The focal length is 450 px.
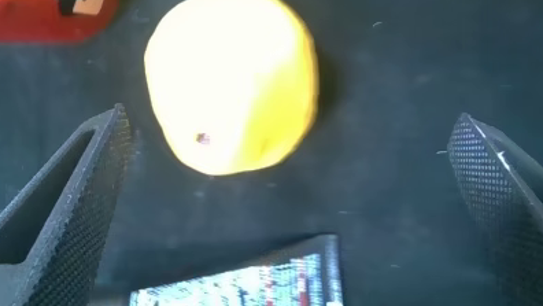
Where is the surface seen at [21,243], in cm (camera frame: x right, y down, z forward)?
(-4.9, 1.8, 8.5)

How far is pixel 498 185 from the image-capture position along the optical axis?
0.105 m

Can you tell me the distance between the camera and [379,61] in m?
0.191

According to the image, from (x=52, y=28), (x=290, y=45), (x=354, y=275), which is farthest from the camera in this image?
(x=354, y=275)

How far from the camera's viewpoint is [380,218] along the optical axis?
0.207m

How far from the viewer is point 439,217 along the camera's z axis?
201 millimetres

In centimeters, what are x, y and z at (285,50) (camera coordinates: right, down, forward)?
(0.5, -3.5, 15.0)

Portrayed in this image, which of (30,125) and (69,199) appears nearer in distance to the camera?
(69,199)

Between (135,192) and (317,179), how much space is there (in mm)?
95

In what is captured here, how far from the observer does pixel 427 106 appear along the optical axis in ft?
0.629

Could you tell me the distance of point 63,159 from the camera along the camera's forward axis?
10.1cm

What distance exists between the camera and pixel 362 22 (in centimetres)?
18.9

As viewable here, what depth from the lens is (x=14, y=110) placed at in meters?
0.231

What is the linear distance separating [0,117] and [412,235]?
220 millimetres

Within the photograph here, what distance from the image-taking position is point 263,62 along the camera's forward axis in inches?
5.67

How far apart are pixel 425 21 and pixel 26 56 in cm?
19.3

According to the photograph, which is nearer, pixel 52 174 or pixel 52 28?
pixel 52 174

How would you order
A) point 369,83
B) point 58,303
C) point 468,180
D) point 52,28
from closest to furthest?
point 58,303 → point 468,180 → point 52,28 → point 369,83

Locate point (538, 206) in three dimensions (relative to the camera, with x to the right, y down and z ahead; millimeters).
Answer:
(54, 11, 92)

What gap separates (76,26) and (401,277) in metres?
0.184

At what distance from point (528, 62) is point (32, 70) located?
23.0cm

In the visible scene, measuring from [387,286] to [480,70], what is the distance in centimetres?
10.6

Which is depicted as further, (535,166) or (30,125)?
(30,125)
